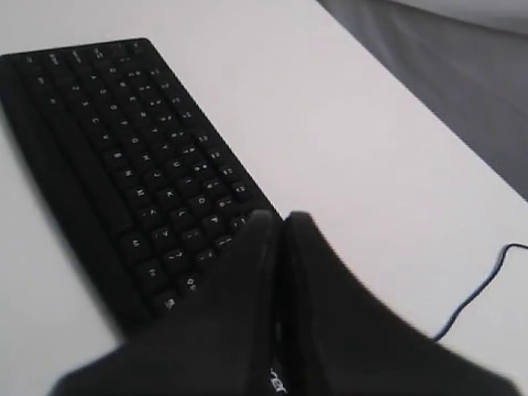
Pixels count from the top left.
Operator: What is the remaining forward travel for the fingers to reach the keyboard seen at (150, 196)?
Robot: Approx. 24.9 cm.
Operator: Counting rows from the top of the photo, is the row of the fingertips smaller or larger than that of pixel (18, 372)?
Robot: Smaller.
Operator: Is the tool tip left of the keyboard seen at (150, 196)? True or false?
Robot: False.
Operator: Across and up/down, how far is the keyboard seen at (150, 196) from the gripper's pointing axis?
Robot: Left by 8.7 cm, down by 11.0 cm.
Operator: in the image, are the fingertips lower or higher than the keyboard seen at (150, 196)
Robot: Lower.
